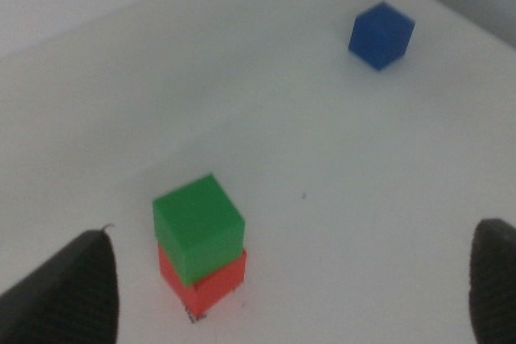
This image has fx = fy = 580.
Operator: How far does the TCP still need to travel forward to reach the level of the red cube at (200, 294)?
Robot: 27.8 centimeters.
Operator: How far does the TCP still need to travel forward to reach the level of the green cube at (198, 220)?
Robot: 27.1 centimeters.
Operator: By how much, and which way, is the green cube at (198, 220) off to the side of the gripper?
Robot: Left by 5.8 centimeters.
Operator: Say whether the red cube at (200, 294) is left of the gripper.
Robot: Yes.
